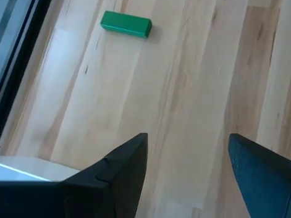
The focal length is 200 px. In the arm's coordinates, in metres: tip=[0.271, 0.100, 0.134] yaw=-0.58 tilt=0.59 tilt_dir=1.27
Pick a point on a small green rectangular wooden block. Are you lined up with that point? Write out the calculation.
Small green rectangular wooden block: at (126, 23)
Where the gripper would land: (204, 149)
Offset right in the picture ≈ -0.106 m
Offset up in the picture ≈ 0.179 m
Picture right, in the arm's axes = (cos(yaw), sin(yaw)) = (cos(-0.58), sin(-0.58)) = (0.836, -0.548)
Picture up, in the arm's axes = (-sin(yaw), cos(yaw)) = (0.548, 0.836)
Move = offset right * picture right + offset up * picture up = -0.106 * (0.836, -0.548) + 0.179 * (0.548, 0.836) = (0.009, 0.208) m
Goal = tip + move = (0.271, 0.100) + (0.009, 0.208) = (0.280, 0.308) m
Length of the move = sqrt(0.009^2 + 0.208^2) = 0.208 m
Lined up (within 0.02 m)? 0.208 >= 0.02, so no
